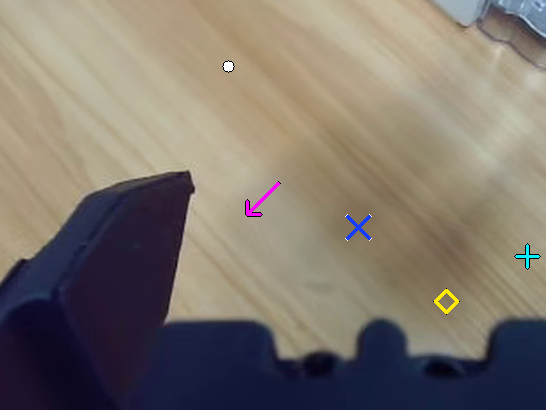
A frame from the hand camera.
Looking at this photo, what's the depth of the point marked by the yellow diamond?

236mm.

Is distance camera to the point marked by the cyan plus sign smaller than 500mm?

Yes.

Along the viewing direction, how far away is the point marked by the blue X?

251mm.

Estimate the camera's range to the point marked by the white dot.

283mm.

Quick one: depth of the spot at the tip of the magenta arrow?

263mm.

